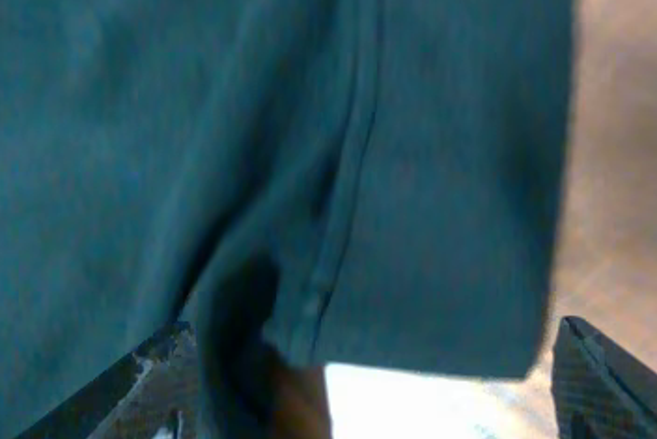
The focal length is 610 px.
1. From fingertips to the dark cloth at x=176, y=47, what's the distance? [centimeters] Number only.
15.5
